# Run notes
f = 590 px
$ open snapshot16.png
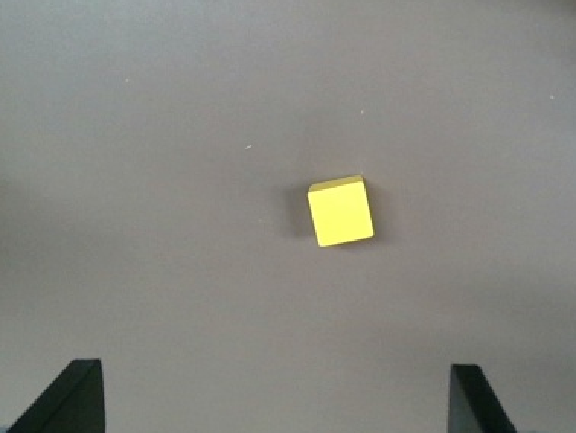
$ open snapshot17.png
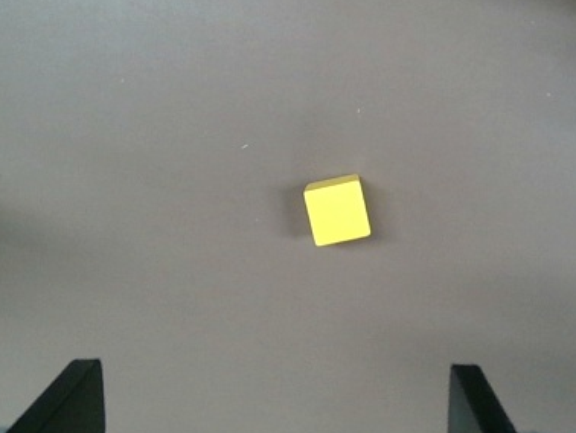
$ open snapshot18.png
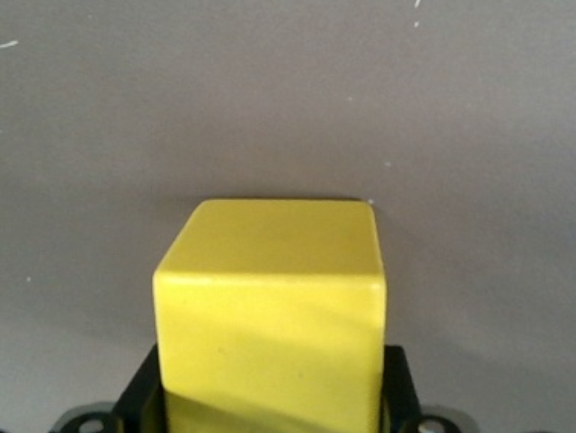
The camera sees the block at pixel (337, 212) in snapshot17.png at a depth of 51 centimeters.
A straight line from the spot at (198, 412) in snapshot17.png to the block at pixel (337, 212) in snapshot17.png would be 26 centimeters long.
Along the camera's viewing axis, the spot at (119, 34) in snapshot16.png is 55 centimeters out.
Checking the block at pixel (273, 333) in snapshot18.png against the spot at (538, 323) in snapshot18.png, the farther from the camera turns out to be the spot at (538, 323) in snapshot18.png.
